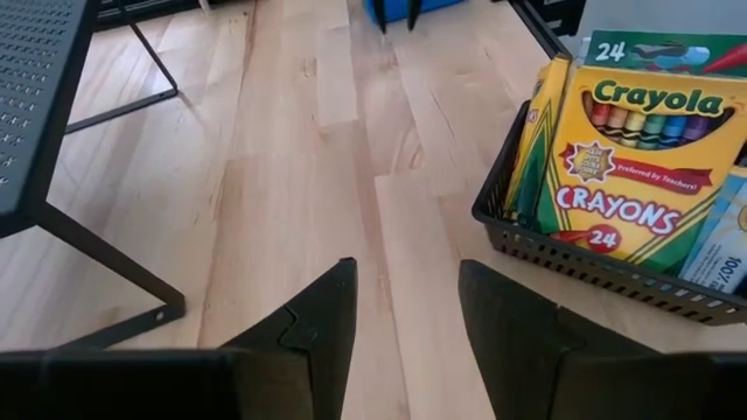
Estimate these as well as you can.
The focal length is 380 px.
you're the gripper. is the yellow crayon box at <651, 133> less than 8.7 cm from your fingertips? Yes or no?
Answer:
no
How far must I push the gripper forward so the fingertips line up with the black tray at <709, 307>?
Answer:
2.6 in forward.
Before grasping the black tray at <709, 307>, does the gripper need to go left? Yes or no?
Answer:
no
